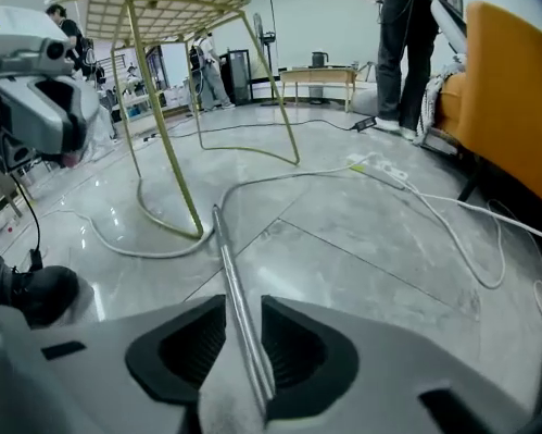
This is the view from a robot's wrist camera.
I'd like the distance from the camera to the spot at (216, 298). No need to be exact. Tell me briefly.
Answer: The camera is 10 cm from the spot at (216, 298).
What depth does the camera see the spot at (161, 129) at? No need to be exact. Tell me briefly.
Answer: 19 cm.
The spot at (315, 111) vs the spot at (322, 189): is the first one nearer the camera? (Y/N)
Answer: N.
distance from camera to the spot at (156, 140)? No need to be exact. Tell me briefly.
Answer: It's about 109 cm away.
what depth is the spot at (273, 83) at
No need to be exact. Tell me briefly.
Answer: It's 37 cm away.
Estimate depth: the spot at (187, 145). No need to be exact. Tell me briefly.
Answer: Roughly 85 cm from the viewpoint.
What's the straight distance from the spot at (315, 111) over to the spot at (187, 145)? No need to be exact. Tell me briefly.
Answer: 149 cm
